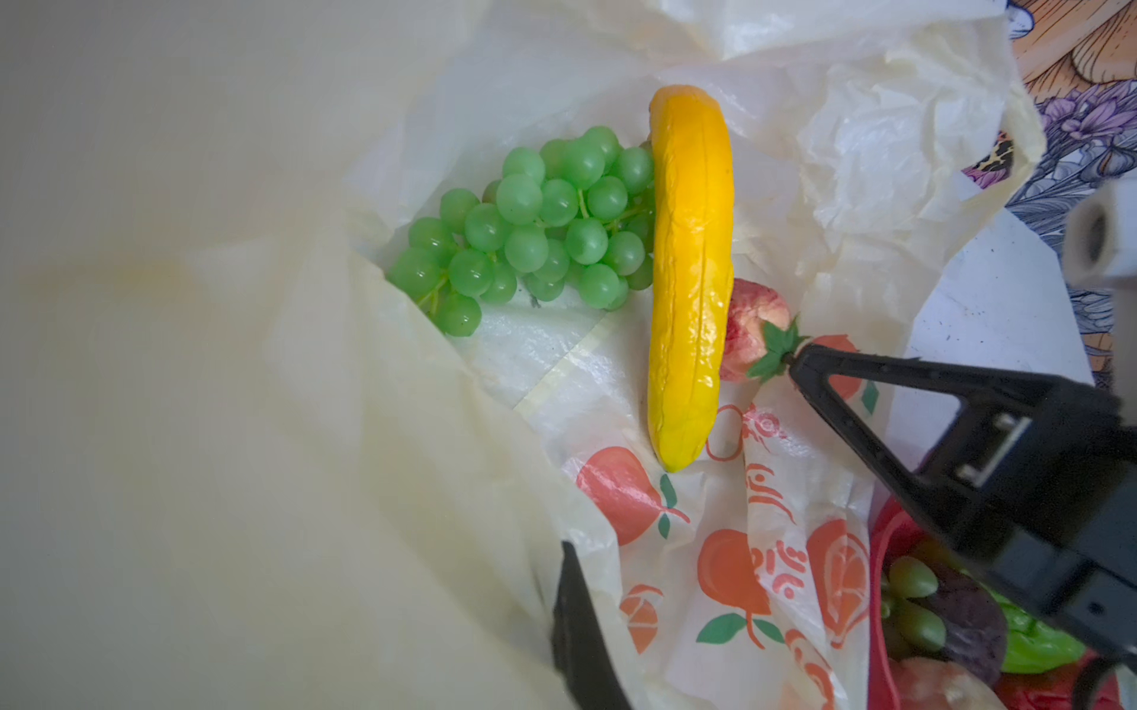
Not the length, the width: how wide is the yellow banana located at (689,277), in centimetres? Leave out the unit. 3.4
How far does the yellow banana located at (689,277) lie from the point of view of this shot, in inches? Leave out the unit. 6.6
